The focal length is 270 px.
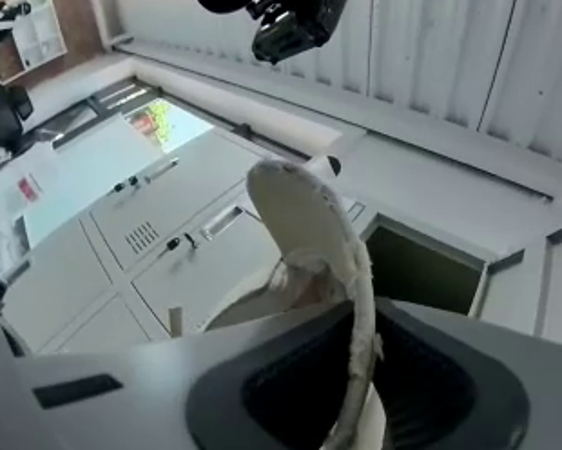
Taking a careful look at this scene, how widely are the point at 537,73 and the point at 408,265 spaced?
117.7 centimetres

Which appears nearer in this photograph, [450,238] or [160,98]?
[450,238]

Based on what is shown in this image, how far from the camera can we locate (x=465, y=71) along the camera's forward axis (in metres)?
1.027

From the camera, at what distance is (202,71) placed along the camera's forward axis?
2.537 meters

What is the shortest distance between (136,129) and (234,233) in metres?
2.779

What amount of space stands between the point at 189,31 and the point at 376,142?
253.3 cm

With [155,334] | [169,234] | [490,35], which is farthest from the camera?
[490,35]

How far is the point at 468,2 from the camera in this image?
2.574 feet

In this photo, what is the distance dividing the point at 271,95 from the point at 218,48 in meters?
1.013

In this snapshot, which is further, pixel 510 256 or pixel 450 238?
pixel 450 238

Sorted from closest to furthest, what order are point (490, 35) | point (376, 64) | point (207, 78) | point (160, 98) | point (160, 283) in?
point (160, 283)
point (490, 35)
point (376, 64)
point (207, 78)
point (160, 98)

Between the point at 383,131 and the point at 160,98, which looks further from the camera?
the point at 160,98

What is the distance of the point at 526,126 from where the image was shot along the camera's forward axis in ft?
3.158

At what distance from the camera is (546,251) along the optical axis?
0.281 metres

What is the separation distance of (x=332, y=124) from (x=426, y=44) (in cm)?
75.2

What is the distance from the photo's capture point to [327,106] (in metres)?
1.659

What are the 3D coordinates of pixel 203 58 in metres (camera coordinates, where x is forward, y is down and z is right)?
(2.570, -1.640, -0.884)

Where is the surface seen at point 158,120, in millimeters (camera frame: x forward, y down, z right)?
(2864, -1053, -1366)

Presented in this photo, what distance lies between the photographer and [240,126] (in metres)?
2.307

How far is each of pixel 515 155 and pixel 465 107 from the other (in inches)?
15.31

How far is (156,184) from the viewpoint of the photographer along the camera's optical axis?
2.431 feet

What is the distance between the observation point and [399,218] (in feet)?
1.755

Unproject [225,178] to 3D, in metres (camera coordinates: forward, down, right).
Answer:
(0.711, -0.114, -0.142)
